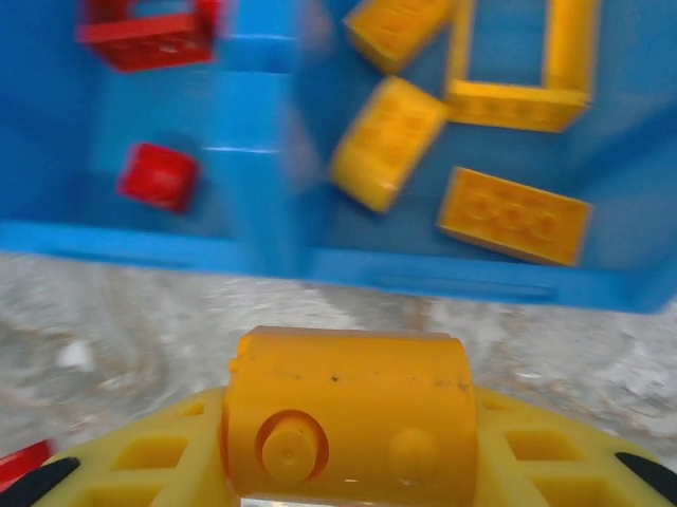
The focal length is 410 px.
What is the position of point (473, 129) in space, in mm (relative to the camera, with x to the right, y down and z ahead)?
(73, -69, 226)

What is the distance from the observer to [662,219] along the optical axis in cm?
14.0

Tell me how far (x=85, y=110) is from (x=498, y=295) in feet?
0.835

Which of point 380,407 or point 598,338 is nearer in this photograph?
point 380,407

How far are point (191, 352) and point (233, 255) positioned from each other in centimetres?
8.7

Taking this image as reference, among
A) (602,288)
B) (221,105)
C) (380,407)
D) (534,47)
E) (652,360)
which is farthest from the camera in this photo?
(534,47)

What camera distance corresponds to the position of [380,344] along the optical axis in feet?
0.252

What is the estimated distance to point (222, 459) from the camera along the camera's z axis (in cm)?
6.6

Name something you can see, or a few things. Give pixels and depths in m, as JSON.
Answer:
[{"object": "orange brick", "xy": [349, 428], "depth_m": 0.068}]

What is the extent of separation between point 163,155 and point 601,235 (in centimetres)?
21.9

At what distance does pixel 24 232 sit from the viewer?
19.1 cm

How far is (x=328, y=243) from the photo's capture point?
228mm

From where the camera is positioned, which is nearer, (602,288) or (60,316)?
(602,288)

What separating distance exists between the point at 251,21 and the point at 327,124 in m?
0.071

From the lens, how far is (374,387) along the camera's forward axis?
0.070 m

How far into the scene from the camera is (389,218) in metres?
0.226

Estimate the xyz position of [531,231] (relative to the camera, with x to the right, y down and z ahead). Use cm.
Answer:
(9.2, -1.1, 19.7)

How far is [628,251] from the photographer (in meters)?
0.157
